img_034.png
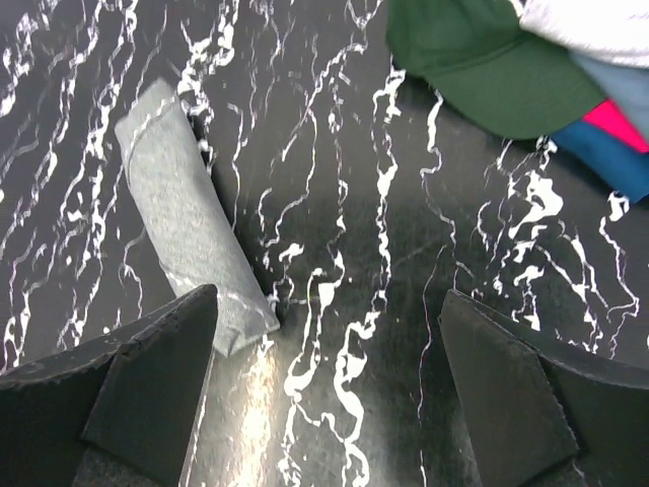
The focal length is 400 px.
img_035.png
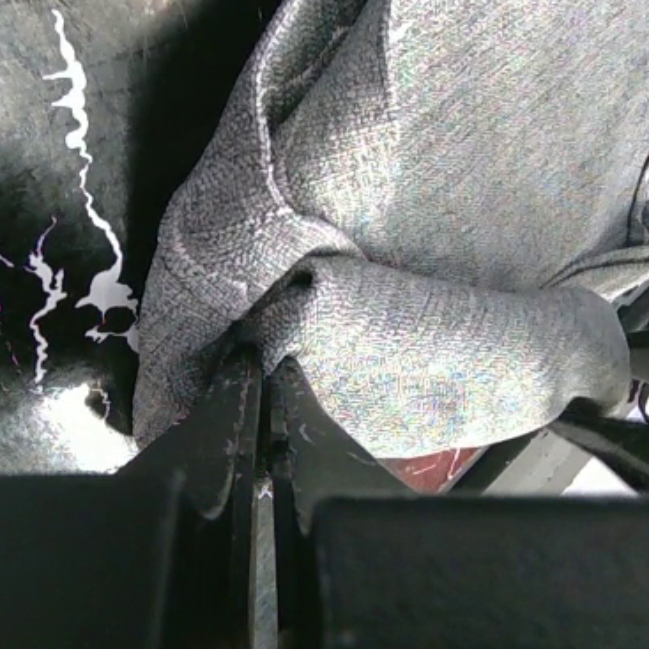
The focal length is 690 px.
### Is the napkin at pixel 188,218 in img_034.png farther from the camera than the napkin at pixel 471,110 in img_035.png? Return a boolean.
True

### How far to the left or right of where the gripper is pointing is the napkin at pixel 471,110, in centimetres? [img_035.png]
Right 5.0 cm

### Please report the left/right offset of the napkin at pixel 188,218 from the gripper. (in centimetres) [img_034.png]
Left 11.3 cm

